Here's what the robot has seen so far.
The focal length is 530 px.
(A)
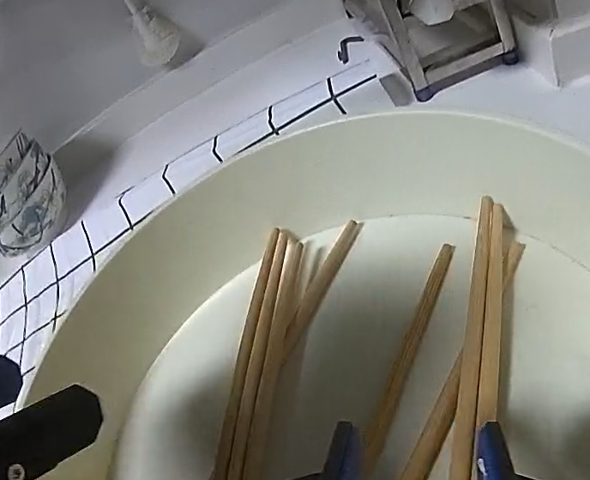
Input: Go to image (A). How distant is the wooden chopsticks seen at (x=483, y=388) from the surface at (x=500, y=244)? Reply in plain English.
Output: About 6.3 centimeters apart.
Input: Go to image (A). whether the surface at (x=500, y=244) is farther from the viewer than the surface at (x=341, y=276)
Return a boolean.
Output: false
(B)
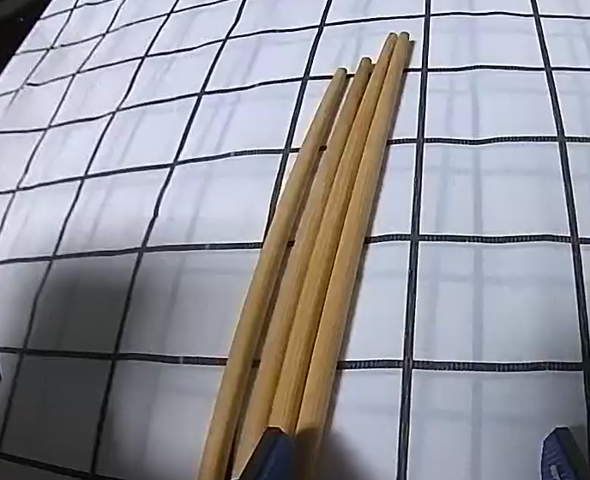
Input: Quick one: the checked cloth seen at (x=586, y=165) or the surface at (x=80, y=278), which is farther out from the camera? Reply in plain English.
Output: The surface at (x=80, y=278) is further.
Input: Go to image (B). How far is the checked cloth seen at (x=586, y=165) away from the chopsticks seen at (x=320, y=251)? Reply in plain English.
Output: Straight line: 8.8 centimeters.
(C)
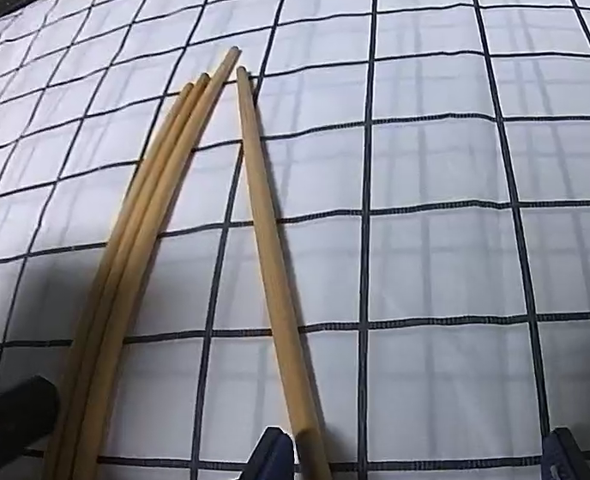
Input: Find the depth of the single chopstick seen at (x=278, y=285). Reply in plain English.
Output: Roughly 15.5 centimeters.
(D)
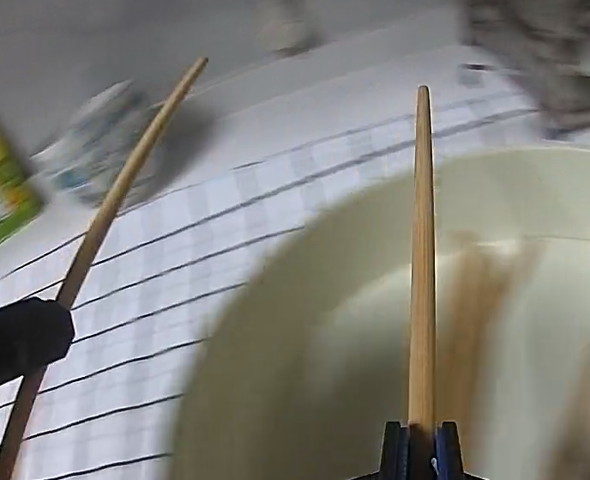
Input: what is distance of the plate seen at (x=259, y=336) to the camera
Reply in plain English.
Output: It's 25.2 centimeters away.
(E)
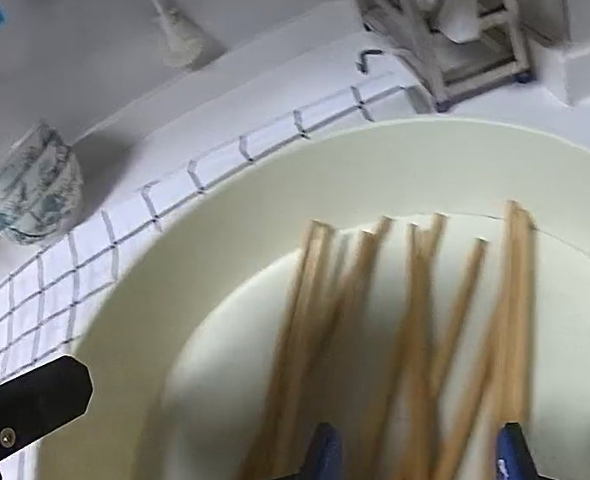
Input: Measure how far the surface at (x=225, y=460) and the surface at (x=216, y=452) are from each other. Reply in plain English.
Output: approx 0.7 centimeters
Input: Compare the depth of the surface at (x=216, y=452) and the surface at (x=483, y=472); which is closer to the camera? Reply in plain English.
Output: Should be the surface at (x=483, y=472).
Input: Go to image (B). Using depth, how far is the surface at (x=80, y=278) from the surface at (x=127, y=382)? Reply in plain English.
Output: Straight line: 5.1 centimeters.
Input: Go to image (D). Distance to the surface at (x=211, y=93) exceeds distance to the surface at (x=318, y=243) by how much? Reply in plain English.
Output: Around 29.9 centimeters, I think.
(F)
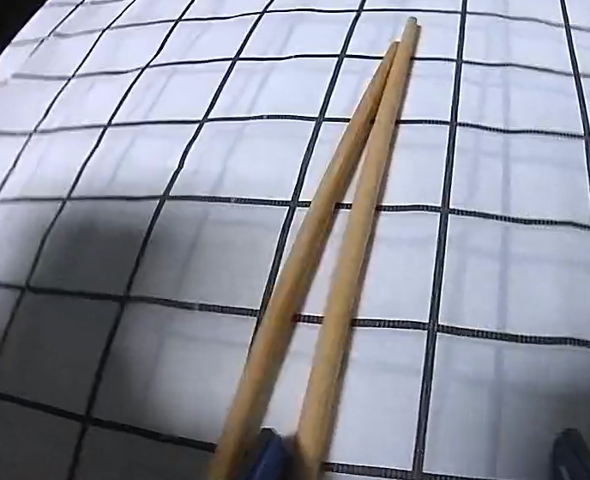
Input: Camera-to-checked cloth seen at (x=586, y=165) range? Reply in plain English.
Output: Maybe 15.2 centimeters.
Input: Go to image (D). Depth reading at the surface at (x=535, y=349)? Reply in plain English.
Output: Approximately 22.3 centimeters.
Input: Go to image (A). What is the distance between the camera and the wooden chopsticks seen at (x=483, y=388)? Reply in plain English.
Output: About 17.3 centimeters.
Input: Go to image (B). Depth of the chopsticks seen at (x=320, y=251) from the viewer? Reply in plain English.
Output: It's 15.4 centimeters away.
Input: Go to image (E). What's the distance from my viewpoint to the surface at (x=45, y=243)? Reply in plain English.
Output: Depth: 50.8 centimeters.
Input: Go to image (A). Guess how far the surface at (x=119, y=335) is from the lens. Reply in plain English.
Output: 26.0 centimeters.
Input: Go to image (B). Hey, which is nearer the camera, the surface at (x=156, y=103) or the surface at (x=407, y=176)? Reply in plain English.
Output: The surface at (x=407, y=176), I think.
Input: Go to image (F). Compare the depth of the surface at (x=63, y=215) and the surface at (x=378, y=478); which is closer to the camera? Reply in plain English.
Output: Pretty sure it's the surface at (x=378, y=478).
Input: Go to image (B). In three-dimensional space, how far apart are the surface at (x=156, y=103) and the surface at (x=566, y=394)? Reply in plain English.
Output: Just about 20.1 centimeters.
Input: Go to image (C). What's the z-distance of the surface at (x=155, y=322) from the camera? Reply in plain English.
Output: Approximately 16.3 centimeters.
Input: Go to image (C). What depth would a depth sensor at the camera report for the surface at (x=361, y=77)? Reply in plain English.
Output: Roughly 20.1 centimeters.
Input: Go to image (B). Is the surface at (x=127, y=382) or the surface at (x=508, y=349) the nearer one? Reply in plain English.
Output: The surface at (x=508, y=349) is closer.
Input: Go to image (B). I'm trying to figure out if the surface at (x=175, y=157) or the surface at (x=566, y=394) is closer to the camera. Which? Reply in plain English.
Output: The surface at (x=566, y=394) is nearer.
